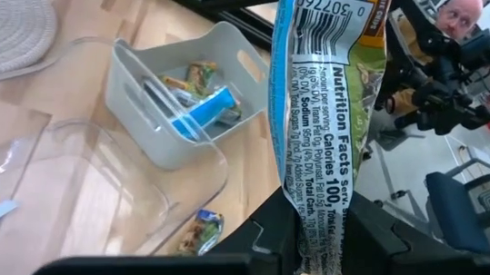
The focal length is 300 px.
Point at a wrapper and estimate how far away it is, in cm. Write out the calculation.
Pixel: (327, 63)
Endpoints: (270, 120), (367, 132)
Size in the image = sqrt((367 - 270)**2 + (132 - 120)**2) = 98 px
Actual size ~ 2.9 cm
Depth = focal length * actual size / size in the image = 300 * 2.9 / 98 = 8.9 cm
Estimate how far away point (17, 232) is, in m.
0.234
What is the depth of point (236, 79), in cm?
45.3
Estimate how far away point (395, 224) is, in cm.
7.1
